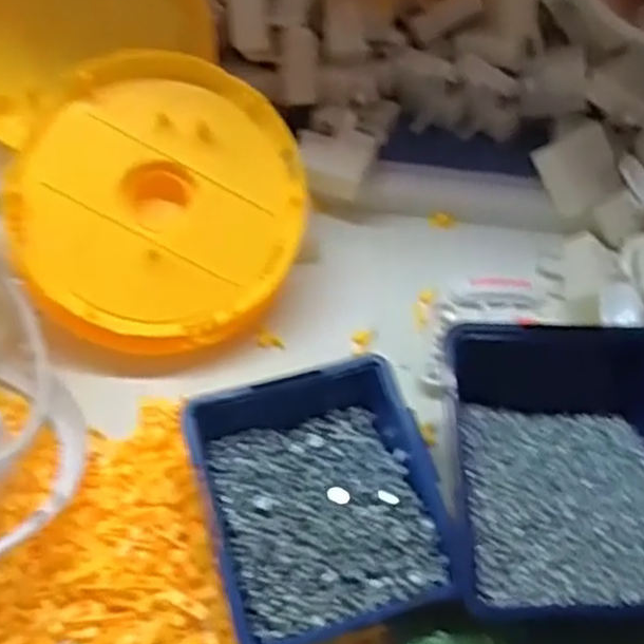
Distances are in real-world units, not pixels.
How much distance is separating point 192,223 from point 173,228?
0.042 ft

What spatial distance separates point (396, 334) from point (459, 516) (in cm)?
17.1

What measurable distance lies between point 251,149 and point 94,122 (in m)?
0.103

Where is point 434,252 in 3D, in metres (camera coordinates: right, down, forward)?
(0.090, -0.055, 0.625)

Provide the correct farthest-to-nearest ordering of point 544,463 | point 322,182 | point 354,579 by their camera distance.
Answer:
point 322,182 → point 544,463 → point 354,579

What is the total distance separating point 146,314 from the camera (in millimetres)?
516

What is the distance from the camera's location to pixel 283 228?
1.765 feet

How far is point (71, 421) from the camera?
1.594 ft

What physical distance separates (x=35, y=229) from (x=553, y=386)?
1.202 ft

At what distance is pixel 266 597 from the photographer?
39.9 centimetres

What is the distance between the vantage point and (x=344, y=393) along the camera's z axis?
467mm

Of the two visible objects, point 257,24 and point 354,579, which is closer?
point 354,579

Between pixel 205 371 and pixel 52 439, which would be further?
pixel 205 371

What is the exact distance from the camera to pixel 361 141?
60.6 centimetres

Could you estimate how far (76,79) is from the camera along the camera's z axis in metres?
0.522

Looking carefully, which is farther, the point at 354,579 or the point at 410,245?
the point at 410,245

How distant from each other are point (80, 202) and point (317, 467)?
0.231 m

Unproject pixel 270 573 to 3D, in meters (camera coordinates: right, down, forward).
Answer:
(-0.025, 0.127, 0.406)

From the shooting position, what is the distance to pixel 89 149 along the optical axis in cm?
52.6

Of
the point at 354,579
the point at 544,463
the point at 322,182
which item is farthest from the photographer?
the point at 322,182

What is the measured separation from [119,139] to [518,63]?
12.71 inches

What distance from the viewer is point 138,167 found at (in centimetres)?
53.1

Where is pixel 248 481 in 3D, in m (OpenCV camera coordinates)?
(-0.040, 0.087, 0.439)
